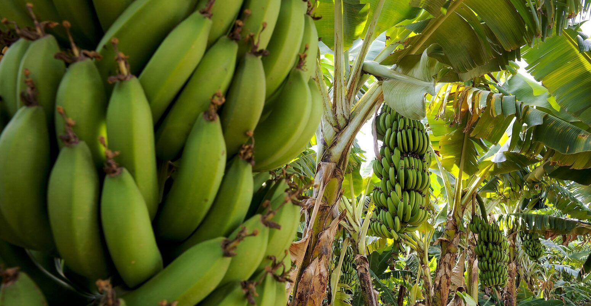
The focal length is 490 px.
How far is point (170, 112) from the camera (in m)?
0.44
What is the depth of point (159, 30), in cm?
44.2
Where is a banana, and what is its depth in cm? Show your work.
Location: (133, 131)
Endpoints: (113, 41), (152, 218)
Size in the image = √((152 - 113)² + (218 - 41)²) = 181 px
True size ≈ 15.0 cm
Distance from the camera = focal length · true size / size in the image = 490 · 15.0 / 181 = 40.6 cm
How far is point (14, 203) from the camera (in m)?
0.40
